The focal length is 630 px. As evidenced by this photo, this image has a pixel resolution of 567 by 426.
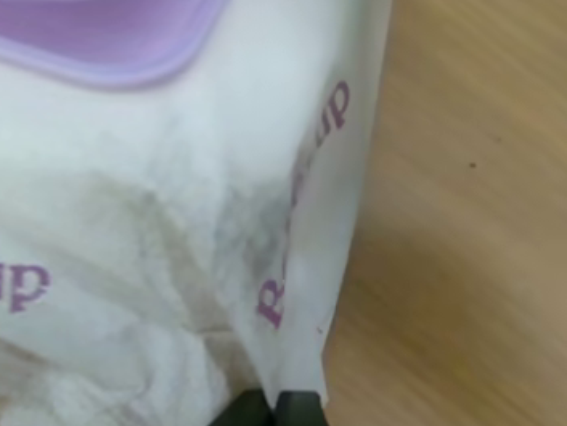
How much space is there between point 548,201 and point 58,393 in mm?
152

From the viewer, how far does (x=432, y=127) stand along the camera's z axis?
0.201 meters

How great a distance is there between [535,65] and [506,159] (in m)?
0.046

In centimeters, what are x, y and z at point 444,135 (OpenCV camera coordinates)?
(5.2, -2.5, 20.0)

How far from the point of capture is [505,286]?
17.9cm

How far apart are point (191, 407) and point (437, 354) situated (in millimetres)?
70

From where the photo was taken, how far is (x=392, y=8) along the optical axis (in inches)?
8.77

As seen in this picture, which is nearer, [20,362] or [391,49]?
[20,362]

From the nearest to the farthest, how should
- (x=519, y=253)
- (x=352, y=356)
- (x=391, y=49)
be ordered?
(x=352, y=356), (x=519, y=253), (x=391, y=49)

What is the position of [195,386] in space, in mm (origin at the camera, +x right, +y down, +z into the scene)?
(-19, 37, 134)

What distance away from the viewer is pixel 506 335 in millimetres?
172

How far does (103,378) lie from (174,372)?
0.057ft

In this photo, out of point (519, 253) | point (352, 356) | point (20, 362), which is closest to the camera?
point (20, 362)

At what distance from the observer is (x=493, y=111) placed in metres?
0.209

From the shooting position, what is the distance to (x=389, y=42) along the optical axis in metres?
0.214

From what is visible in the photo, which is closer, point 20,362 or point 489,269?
point 20,362

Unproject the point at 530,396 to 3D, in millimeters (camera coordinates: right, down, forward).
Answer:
(69, 51, 165)

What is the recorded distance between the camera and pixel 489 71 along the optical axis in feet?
0.710

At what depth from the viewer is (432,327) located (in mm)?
171

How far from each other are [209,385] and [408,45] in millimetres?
139

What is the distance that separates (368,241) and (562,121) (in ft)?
0.294

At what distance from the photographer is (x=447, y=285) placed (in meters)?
0.177

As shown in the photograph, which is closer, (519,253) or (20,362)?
(20,362)
